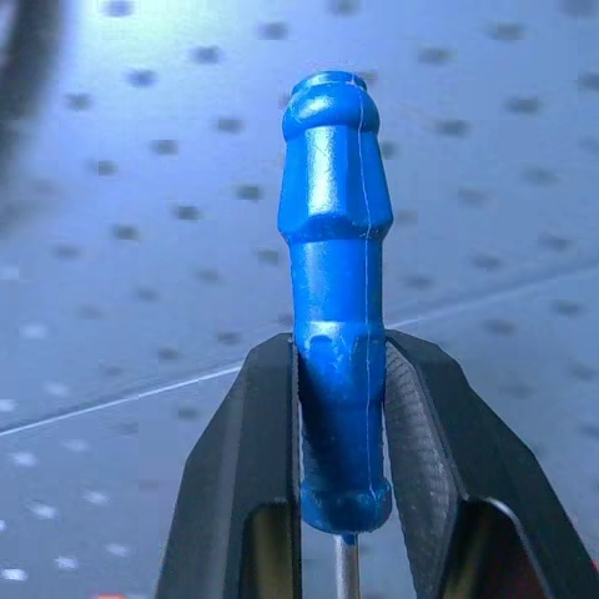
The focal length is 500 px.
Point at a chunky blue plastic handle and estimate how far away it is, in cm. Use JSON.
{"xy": [335, 300], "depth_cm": 8.9}
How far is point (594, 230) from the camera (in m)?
0.165
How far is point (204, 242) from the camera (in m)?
0.179
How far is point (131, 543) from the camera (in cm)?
20.5
